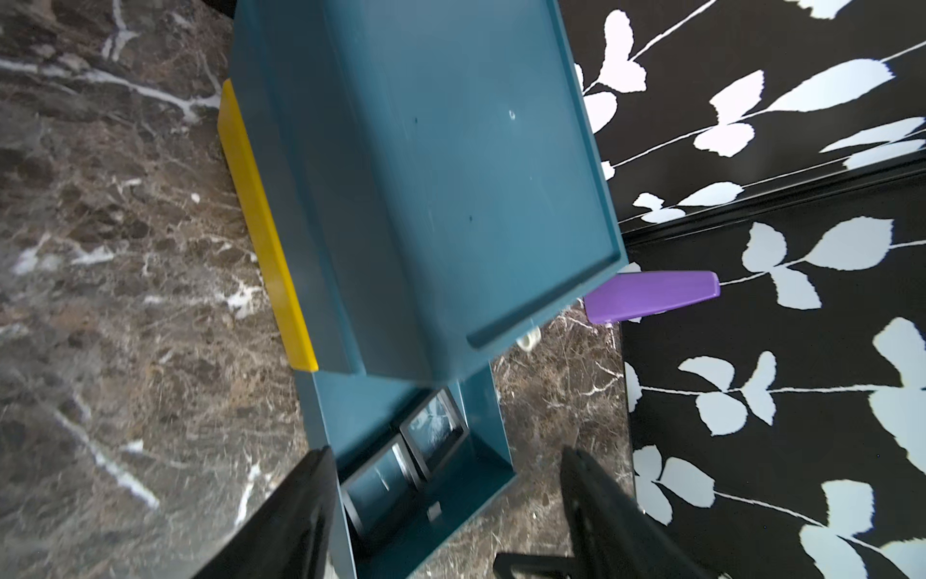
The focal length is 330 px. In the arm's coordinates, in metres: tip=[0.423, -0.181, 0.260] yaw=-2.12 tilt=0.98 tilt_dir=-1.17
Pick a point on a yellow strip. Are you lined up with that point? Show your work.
Yellow strip: pixel (236, 145)
Spot straight below the gripper: (265, 409)
Error right in the image ≈ -0.057 m
Error up in the image ≈ 0.180 m
Image right, in the arm's axes = (cos(yaw), sin(yaw)) = (cos(-2.12), sin(-2.12)) = (-0.522, -0.853)
Image up, in the arm's axes = (-sin(yaw), cos(yaw)) = (0.853, -0.522)
Move = error right × image right + error up × image up = -0.057 × (-0.522, -0.853) + 0.180 × (0.853, -0.522) = (0.183, -0.045) m
Target = tip + move = (0.423, -0.181) + (0.183, -0.045) = (0.606, -0.226) m
Length of the move = √(0.183² + (-0.045)²) = 0.188 m
Lined up (within 0.02 m)? 0.188 ≥ 0.02, so no
